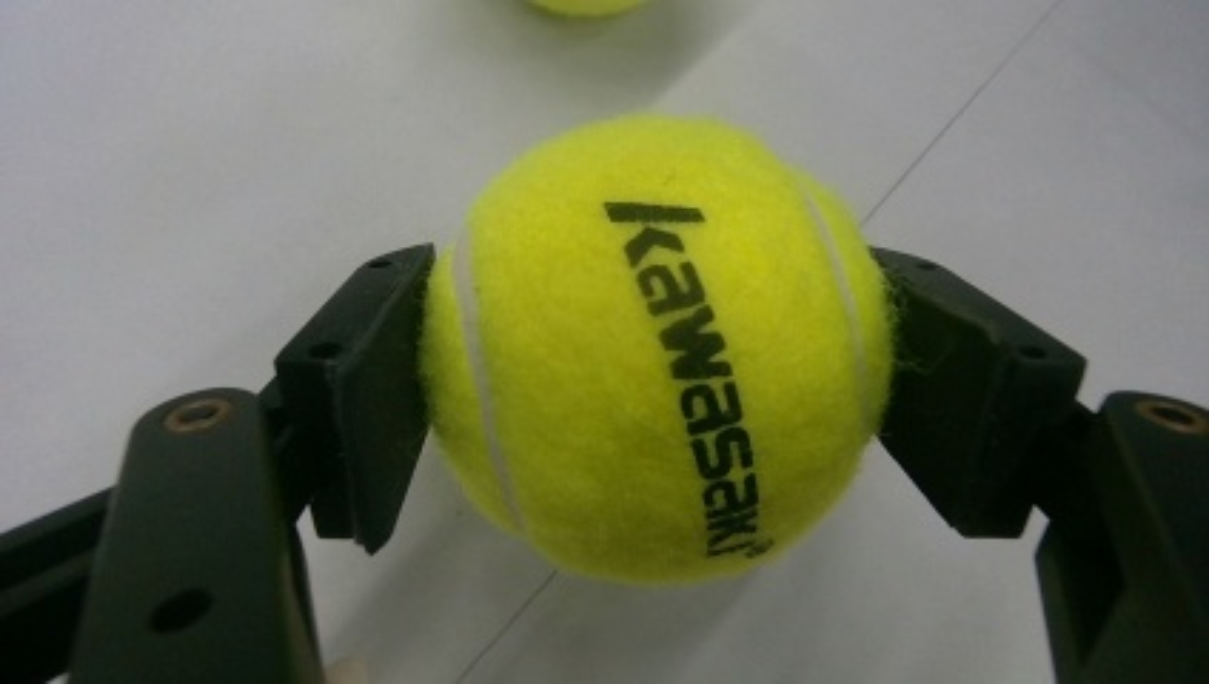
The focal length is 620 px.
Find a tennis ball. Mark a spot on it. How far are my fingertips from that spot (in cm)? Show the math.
Where the fingertips would meet: at (631, 315), depth ≈ 10.8 cm
Tennis ball: at (657, 340), depth ≈ 7.4 cm
Forward = object depth - fingertip depth = 7.4 - 10.8 = -3.4 cm
Right of the fingertips ≈ 0.2 cm
Down from the fingertips ≈ 0.4 cm
Distance = sqrt(forward^2 + right^2 + down^2) = sqrt((-3.4)^2 + 0.2^2 + 0.4^2) = 3.4 cm
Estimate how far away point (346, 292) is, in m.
0.091
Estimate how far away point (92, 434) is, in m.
0.115
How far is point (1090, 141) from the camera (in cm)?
18.0
